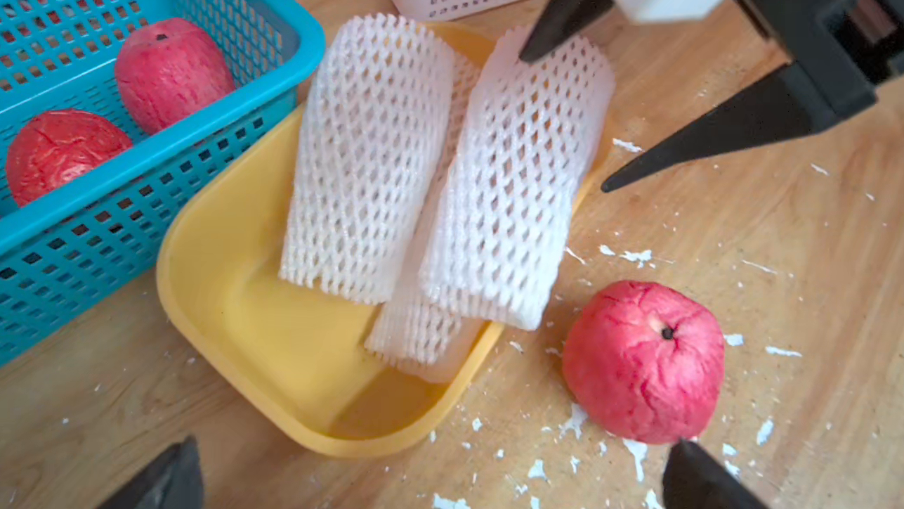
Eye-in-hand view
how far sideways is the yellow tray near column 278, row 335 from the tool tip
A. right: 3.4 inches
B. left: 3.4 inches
B
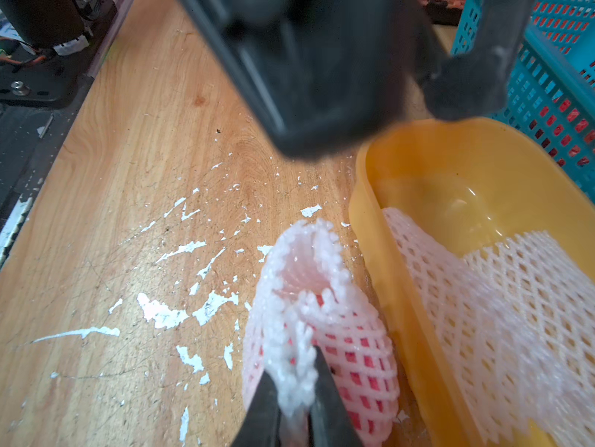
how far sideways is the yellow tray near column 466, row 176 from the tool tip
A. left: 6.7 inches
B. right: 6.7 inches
B
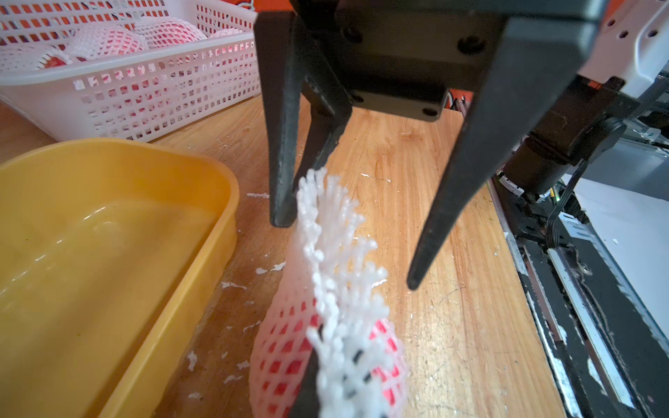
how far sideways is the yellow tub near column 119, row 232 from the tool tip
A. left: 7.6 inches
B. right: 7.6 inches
A
